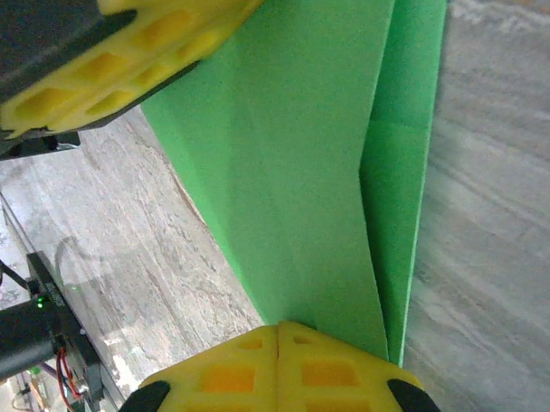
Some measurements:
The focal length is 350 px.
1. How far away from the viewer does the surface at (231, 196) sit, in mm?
99 mm
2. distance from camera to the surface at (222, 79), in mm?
88 mm
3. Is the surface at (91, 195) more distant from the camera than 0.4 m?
no
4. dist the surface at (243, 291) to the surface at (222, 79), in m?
0.060 m
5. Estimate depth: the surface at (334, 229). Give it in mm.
74 mm
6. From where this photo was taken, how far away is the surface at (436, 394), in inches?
2.6 in
